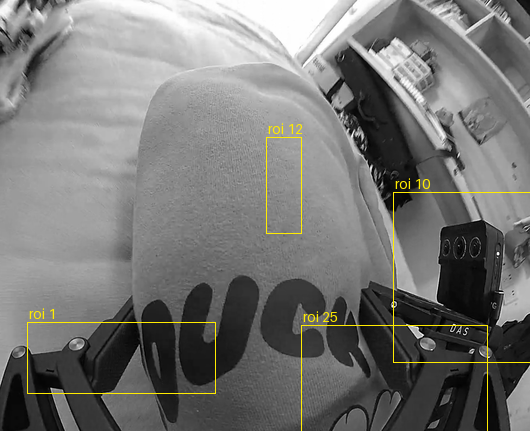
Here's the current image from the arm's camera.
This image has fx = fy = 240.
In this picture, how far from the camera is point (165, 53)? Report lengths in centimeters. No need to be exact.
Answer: About 35 cm.
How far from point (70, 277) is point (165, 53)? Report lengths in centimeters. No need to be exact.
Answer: About 41 cm.
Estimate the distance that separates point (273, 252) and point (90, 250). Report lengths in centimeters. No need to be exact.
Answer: About 16 cm.
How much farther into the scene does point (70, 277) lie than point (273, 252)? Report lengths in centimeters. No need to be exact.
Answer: About 5 cm.
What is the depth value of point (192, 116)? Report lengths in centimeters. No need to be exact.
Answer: About 11 cm.
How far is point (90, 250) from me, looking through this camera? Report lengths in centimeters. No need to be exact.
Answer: About 16 cm.
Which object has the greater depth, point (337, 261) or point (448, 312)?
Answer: Point (448, 312).
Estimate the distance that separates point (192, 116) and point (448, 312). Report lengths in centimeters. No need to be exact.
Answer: About 21 cm.
